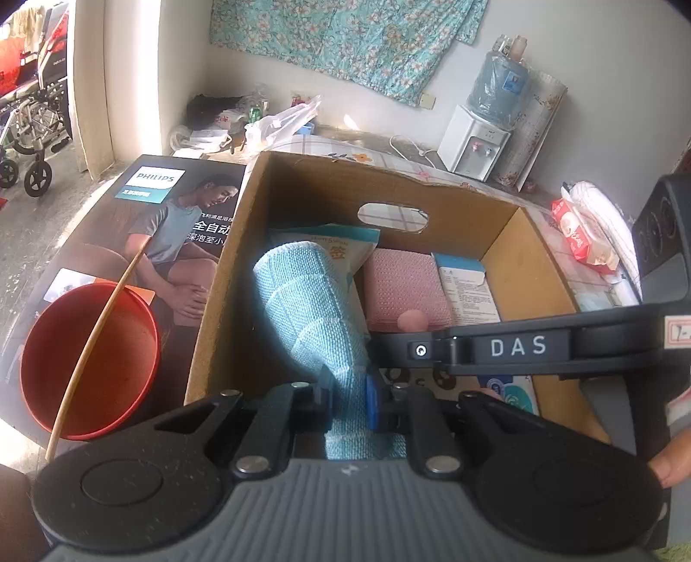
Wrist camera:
- d(the folded light-blue towel at (311, 303), the open cardboard box at (328, 182)): 18.9 centimetres.
- farther from camera (the open cardboard box at (328, 182) vs the point at (552, 288)): The open cardboard box at (328, 182).
- the folded light-blue towel at (311, 303) depth from viewpoint: 14.5 centimetres.
- camera depth of the point at (548, 403): 23.0 centimetres.
- the point at (552, 288) → the point at (256, 209) length: 26.0 centimetres.
- camera depth of the point at (298, 344): 14.2 centimetres.
